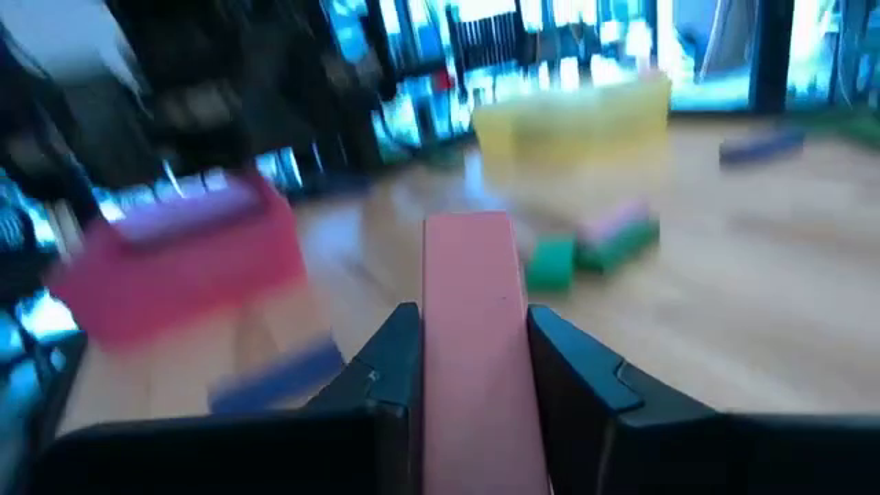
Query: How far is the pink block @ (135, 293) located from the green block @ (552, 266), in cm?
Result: 32.0 cm.
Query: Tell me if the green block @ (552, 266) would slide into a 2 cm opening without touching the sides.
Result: No.
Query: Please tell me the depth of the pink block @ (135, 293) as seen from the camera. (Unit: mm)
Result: 348 mm.
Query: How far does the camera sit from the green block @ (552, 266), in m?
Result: 0.305 m.
